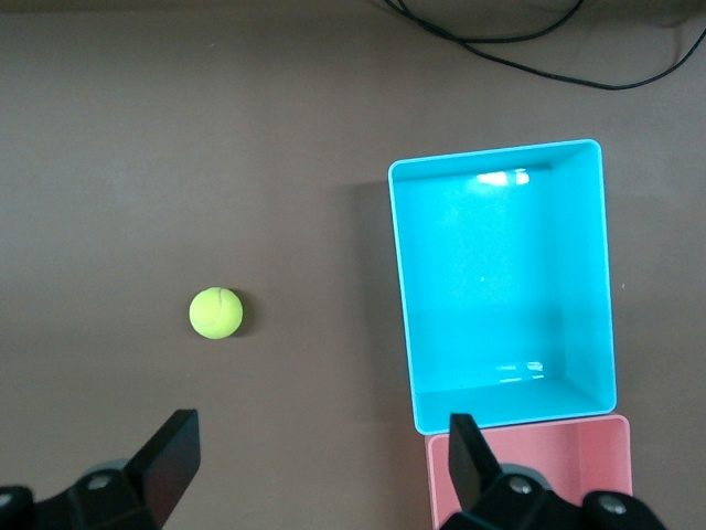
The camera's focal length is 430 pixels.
### To grab the tennis ball, do I steer left or right?
Left

### How far forward along the gripper's axis does the tennis ball sit relative to the gripper's fingertips? Round it.
Around 38 cm

